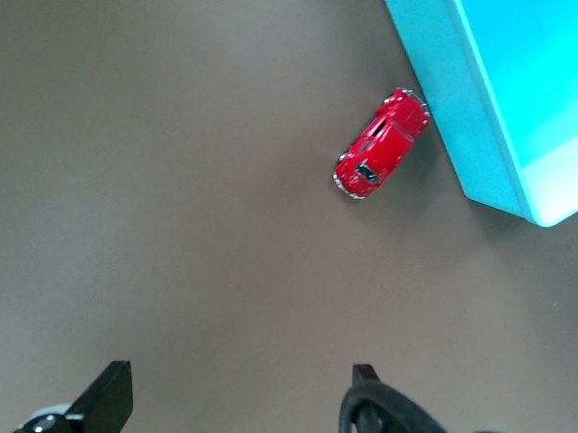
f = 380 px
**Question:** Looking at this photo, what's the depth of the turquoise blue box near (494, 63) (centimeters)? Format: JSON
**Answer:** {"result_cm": 34.7}

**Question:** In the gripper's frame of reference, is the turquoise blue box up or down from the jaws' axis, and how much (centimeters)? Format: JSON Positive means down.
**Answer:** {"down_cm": -19.7}

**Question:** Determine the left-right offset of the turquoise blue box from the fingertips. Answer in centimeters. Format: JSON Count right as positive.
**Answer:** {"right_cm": 22.3}

